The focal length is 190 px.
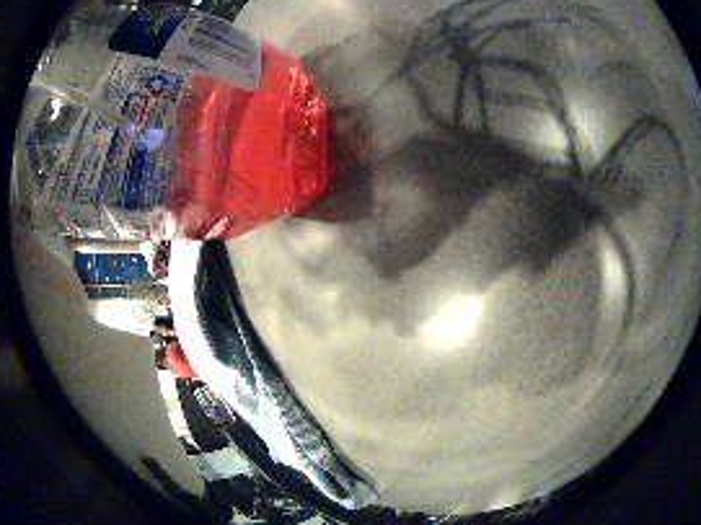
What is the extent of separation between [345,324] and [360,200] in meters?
0.055

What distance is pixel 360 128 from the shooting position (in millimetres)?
66

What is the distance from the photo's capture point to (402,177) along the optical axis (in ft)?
0.198

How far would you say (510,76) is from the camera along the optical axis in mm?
28

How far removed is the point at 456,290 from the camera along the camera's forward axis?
5.8cm

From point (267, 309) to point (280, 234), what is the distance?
0.058 meters

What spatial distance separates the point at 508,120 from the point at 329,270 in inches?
3.48

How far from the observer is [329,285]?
92 millimetres

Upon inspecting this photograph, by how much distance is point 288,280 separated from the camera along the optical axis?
4.39 inches

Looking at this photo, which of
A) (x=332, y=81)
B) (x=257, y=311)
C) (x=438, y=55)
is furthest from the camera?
(x=257, y=311)

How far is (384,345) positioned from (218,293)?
0.540 ft

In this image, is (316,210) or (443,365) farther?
(316,210)

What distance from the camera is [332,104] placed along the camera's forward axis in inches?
2.84

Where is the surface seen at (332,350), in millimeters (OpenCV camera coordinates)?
(-9, 45, 100)

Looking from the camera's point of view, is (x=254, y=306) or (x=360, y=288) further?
(x=254, y=306)

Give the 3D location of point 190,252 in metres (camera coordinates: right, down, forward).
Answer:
(-0.151, 0.001, 0.157)

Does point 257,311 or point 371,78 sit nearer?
point 371,78

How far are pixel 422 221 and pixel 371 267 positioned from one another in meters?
0.027

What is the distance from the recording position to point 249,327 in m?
0.157

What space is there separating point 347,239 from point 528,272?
6.4 cm

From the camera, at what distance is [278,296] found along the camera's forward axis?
0.122m

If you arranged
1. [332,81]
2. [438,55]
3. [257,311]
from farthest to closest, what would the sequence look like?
[257,311] → [332,81] → [438,55]

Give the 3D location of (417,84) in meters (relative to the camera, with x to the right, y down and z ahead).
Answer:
(0.024, -0.062, 0.047)
